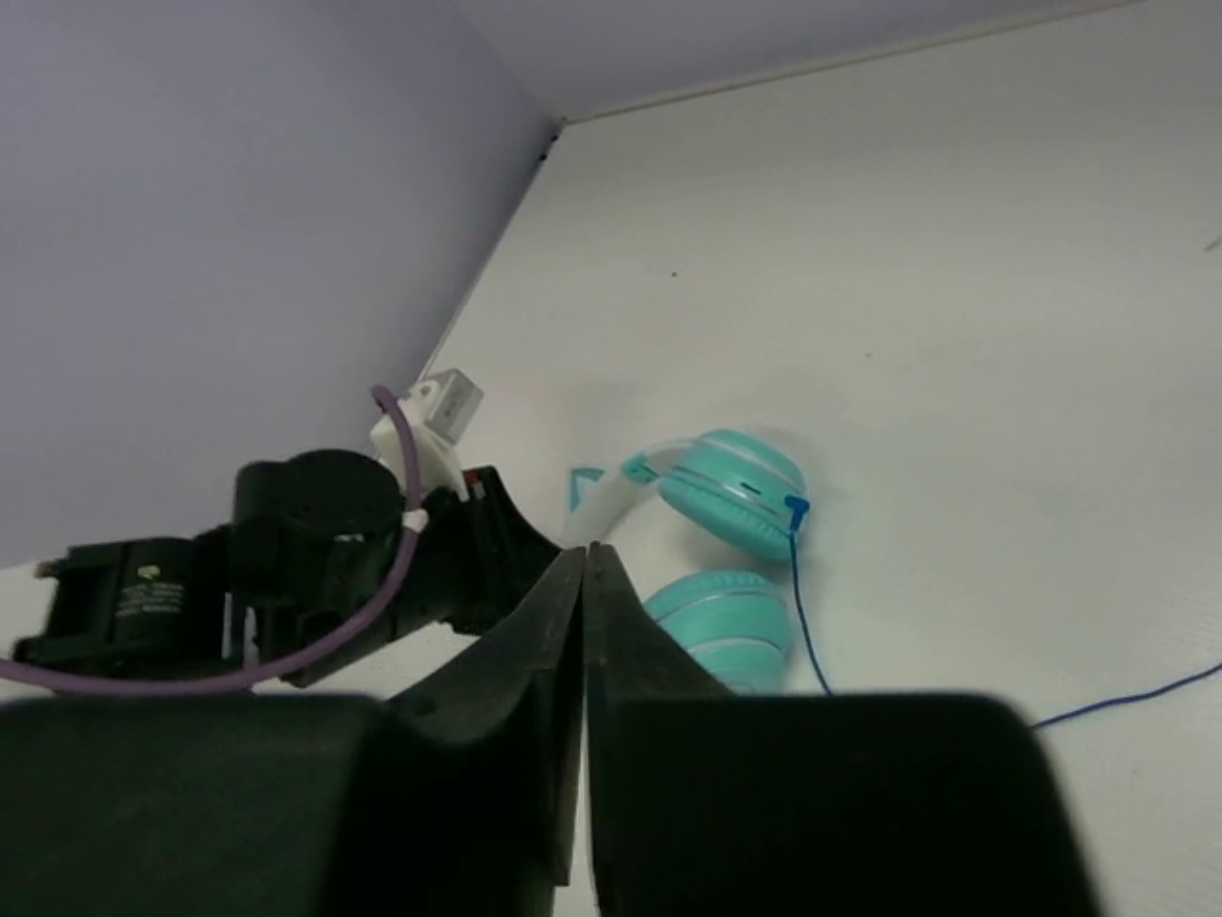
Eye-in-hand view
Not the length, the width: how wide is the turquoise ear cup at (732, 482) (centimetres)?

~6.7 cm

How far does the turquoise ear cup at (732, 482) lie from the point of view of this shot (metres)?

~0.405 m

